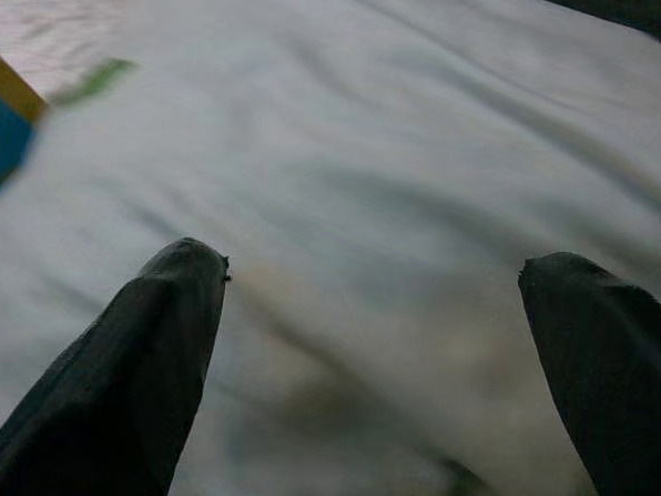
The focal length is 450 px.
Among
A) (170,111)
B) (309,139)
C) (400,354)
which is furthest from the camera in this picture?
(170,111)

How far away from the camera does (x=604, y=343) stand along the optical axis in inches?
2.81

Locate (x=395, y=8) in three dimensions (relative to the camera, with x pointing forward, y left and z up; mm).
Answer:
(170, -24, 90)

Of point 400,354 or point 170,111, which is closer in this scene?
point 400,354

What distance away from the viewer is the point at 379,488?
0.138 metres

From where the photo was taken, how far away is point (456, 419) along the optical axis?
0.119 m

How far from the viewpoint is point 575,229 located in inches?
4.47

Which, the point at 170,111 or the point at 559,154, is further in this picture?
the point at 170,111

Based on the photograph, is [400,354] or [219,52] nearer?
[400,354]

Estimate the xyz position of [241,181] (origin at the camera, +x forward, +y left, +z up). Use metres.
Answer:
(0.134, 0.026, 0.020)

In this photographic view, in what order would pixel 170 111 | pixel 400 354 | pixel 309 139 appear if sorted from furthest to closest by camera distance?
pixel 170 111
pixel 309 139
pixel 400 354

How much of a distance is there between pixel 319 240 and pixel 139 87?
10.8 centimetres

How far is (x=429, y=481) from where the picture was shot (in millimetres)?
137

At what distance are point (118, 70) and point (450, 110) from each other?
0.453 ft

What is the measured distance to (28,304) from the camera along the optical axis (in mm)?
134

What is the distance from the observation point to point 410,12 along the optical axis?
168mm

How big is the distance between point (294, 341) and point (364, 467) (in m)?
0.047

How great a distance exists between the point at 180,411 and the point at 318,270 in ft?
0.169

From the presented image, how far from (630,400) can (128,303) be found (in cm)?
7.7

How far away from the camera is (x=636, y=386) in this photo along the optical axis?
2.55 inches

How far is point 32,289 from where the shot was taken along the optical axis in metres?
0.135

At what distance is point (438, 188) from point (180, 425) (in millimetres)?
84

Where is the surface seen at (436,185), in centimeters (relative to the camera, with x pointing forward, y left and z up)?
(12.2, -2.8, 1.7)
